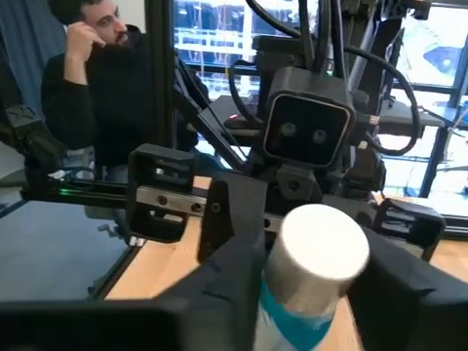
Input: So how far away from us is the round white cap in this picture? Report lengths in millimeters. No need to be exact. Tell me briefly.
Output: Around 80 mm.
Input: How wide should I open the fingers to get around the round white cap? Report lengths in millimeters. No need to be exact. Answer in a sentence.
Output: I'd say 22 mm.
